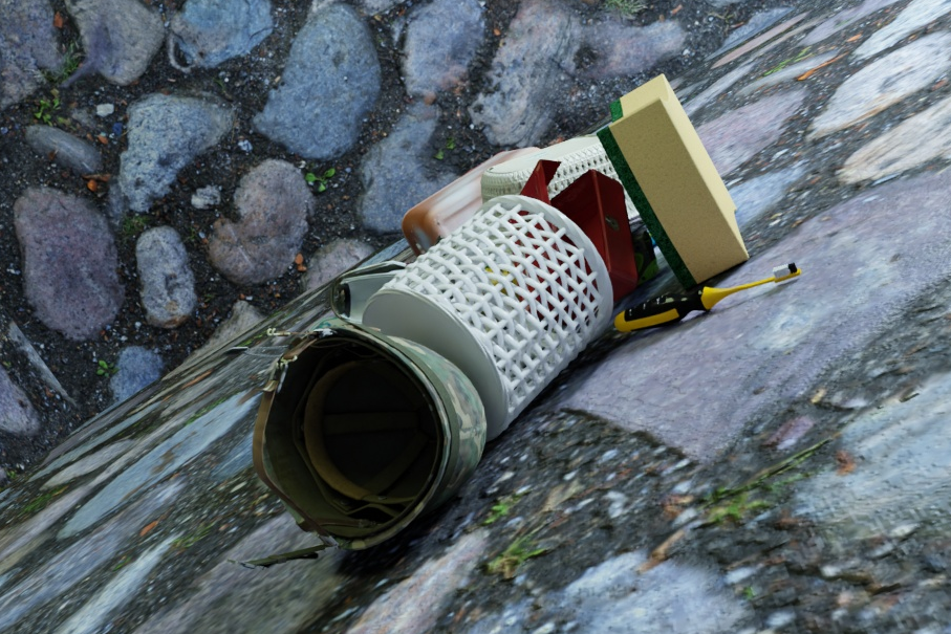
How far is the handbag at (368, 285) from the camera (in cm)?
136.1
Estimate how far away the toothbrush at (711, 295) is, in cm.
93.5
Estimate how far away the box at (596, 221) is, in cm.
112.9
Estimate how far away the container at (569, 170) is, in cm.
140.1
